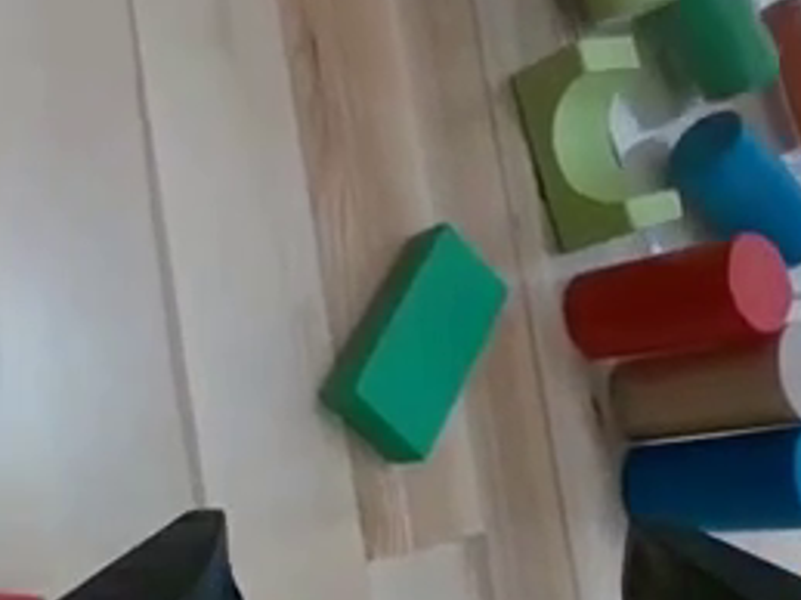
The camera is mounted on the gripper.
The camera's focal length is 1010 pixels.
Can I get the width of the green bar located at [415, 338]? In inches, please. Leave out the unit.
1.3
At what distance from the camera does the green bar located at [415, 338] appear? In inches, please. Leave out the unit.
10.4
